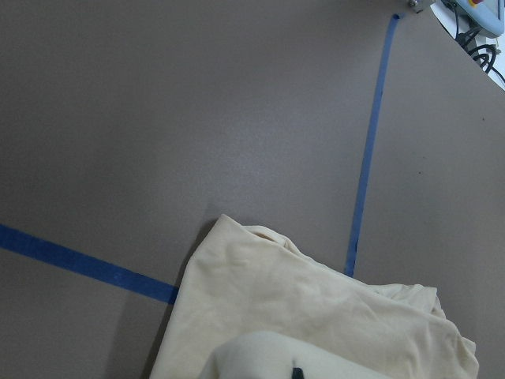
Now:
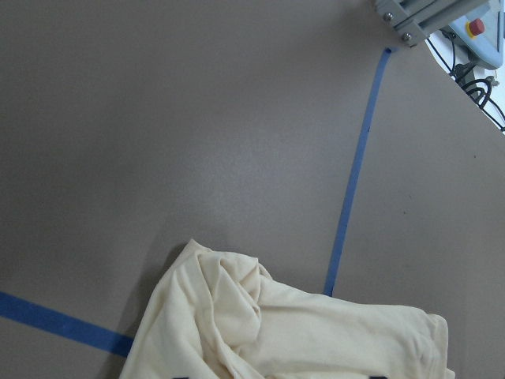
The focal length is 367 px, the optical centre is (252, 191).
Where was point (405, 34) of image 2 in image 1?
[411, 0]
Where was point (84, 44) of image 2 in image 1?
[110, 15]
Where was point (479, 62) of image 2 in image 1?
[480, 31]
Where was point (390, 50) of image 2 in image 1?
[397, 17]
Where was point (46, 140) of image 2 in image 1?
[82, 109]
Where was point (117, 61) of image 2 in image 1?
[142, 31]
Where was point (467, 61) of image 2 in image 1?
[468, 29]
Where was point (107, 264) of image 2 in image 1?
[149, 225]
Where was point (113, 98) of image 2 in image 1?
[141, 67]
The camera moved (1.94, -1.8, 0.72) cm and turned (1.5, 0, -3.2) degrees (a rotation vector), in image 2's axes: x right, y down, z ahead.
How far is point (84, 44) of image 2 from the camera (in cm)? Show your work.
Match in image 1: (110, 15)
Lens distortion: small
With the camera's turn undone = (110, 15) rotated by (-1.5, 0, 3.2) degrees = (121, 19)
Shift in x = 121 − 84 = 37 px
Pixels from centre = 121 − 252 = -131 px
Depth = (focal length × move right − pixels from centre × move ahead) / shift = (367 × 1.94 − (-131) × 0.72) / 37 = (711.98 − (-94.32)) / 37 = 806.3 / 37 = 21.8 cm
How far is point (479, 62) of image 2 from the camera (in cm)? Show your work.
Match in image 1: (480, 31)
Lens distortion: small
With the camera's turn undone = (480, 31) rotated by (-1.5, 0, 3.2) degrees = (486, 55)
Shift in x = 486 − 479 = 7 px, too small to triangulate
Depth by eye ≈ 71.8 cm
